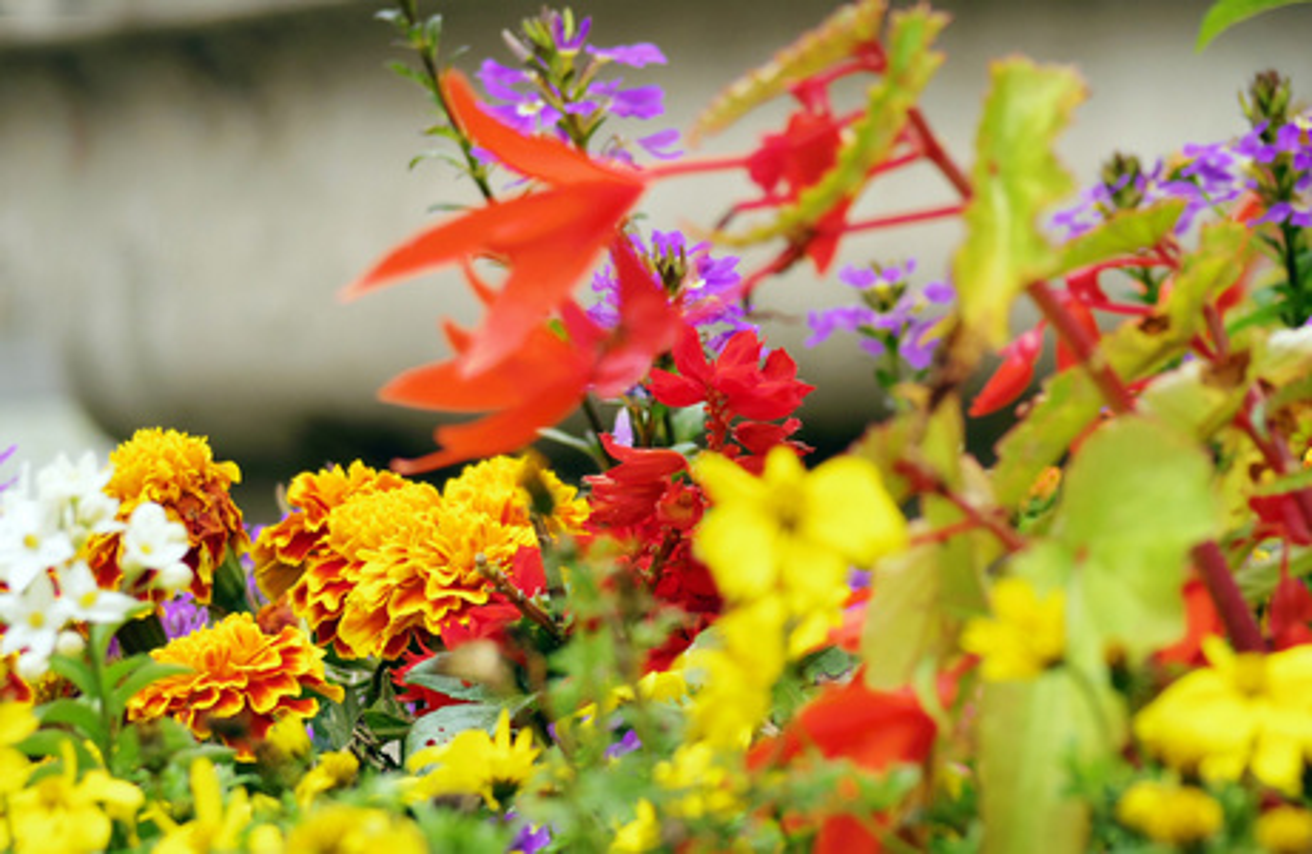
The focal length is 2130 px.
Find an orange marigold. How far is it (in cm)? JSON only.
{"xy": [237, 681], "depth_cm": 49.1}
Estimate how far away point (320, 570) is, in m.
0.570
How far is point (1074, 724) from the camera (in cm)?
27.8
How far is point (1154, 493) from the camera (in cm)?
28.1
